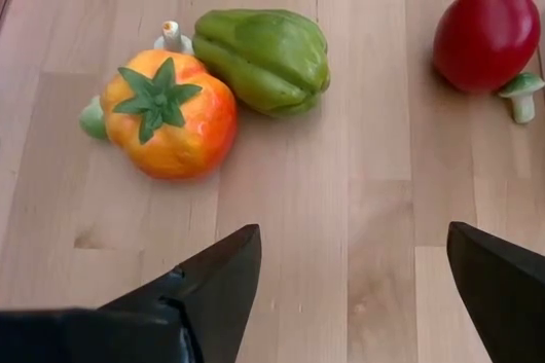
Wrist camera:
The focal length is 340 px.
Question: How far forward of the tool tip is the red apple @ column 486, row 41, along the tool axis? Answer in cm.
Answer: About 14.5cm, forward only.

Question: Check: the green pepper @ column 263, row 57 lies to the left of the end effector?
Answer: yes

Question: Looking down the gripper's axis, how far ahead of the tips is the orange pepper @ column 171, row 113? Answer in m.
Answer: That'd be 0.093m.

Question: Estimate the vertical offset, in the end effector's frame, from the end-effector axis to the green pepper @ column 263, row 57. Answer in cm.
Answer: You'd move 5.7cm up.

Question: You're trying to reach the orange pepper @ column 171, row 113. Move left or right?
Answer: Going by the photo, left.

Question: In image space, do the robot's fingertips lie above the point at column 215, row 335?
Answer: Yes.

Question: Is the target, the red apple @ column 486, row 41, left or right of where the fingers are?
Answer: Right, judging by the image.

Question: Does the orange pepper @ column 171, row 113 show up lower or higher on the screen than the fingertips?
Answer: The orange pepper @ column 171, row 113 is higher in the picture.

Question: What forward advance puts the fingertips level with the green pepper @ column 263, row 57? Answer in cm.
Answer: 12.6cm more.

